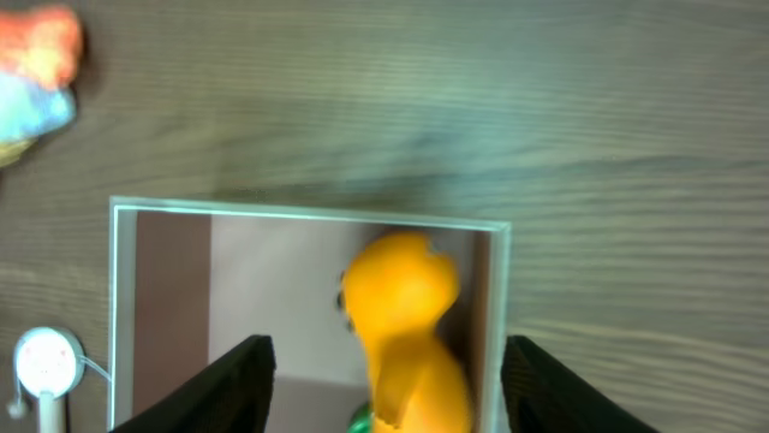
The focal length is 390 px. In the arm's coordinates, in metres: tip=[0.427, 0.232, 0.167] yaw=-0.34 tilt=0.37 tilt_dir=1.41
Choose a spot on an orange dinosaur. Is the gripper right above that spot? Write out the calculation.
Orange dinosaur: at (401, 278)
Going straight down, the gripper lands at: (397, 264)
Gap right in the picture ≈ 0.004 m
Gap up in the picture ≈ -0.007 m
Picture right, in the arm's axes = (cos(yaw), sin(yaw)) = (cos(-0.34), sin(-0.34)) = (0.943, -0.333)
Picture up, in the arm's axes = (-sin(yaw), cos(yaw)) = (0.333, 0.943)
Move = gap right × picture right + gap up × picture up = 0.004 × (0.943, -0.333) + (-0.007) × (0.333, 0.943) = (0.001, -0.008) m
New position = tip + move = (0.427, 0.232) + (0.001, -0.008) = (0.428, 0.224) m
Distance to move = √(0.001² + (-0.008)²) = 0.008 m
Lined up (within 0.02 m)? 0.008 < 0.02, so yes
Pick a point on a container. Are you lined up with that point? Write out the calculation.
Container: at (225, 268)
Going straight down, the gripper lands at: (397, 264)
Gap right in the picture ≈ -0.127 m
Gap up in the picture ≈ -0.017 m
Picture right, in the arm's axes = (cos(yaw), sin(yaw)) = (cos(-0.34), sin(-0.34)) = (0.943, -0.333)
Picture up, in the arm's axes = (-sin(yaw), cos(yaw)) = (0.333, 0.943)
Move = gap right × picture right + gap up × picture up = -0.127 × (0.943, -0.333) + (-0.017) × (0.333, 0.943) = (-0.125, 0.026) m
New position = tip + move = (0.427, 0.232) + (-0.125, 0.026) = (0.302, 0.258) m
Distance to move = √((-0.125)² + 0.026²) = 0.128 m
Lined up (within 0.02 m)? 0.128 ≥ 0.02, so no
